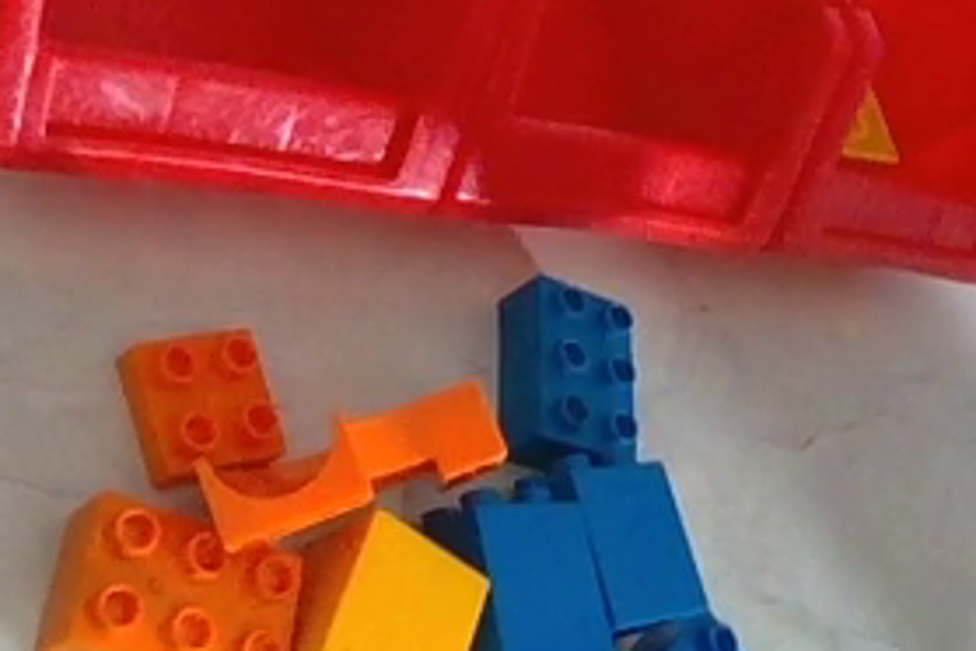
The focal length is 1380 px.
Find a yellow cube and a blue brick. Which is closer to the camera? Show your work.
Yellow cube: at (386, 603), depth ≈ 28.7 cm
Blue brick: at (564, 341), depth ≈ 35.9 cm
Compare the depths: 28.7 < 35.9
Closer: yellow cube
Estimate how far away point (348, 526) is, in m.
0.300
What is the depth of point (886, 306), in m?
0.483
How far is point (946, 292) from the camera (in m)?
0.509
